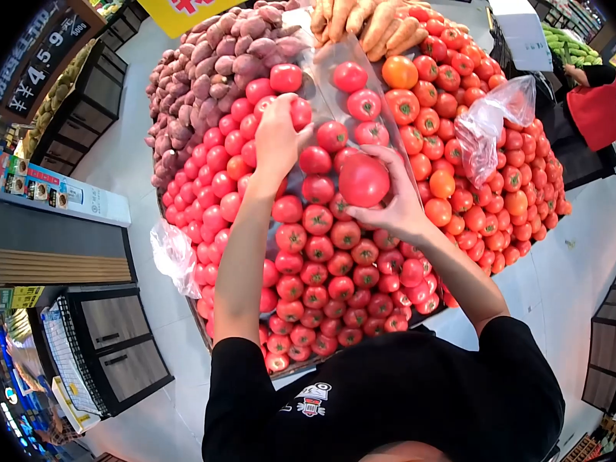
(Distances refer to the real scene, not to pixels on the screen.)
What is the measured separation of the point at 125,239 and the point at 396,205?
2237mm

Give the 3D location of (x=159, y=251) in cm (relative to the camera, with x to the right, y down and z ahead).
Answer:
(-47.5, 5.8, 64.7)

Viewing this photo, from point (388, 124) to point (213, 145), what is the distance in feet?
1.47

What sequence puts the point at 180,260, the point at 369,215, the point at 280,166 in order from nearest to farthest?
the point at 369,215 < the point at 280,166 < the point at 180,260

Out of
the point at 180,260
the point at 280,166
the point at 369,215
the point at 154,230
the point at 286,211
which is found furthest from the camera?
the point at 154,230

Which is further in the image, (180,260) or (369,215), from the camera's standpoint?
(180,260)

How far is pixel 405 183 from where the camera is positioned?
28.9 cm

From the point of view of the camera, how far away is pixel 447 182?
45.2cm

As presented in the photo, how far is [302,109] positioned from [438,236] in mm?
317

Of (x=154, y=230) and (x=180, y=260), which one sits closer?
(x=180, y=260)

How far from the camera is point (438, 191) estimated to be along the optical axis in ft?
1.53

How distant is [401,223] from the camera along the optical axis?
30.4 centimetres

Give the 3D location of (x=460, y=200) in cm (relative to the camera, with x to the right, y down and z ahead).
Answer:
(35.6, -7.5, 47.1)

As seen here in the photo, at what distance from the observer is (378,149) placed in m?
0.28

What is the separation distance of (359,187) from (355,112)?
0.23 metres

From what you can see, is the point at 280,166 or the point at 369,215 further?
the point at 280,166

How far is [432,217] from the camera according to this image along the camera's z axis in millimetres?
472

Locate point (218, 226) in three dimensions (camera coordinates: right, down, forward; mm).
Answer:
(-229, -13, 576)

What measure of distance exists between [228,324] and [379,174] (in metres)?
0.31

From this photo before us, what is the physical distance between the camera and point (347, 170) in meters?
0.30

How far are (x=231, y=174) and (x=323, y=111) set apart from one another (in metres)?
0.26

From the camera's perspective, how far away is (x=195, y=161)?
0.62m

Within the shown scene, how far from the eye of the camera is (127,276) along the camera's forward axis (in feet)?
5.11
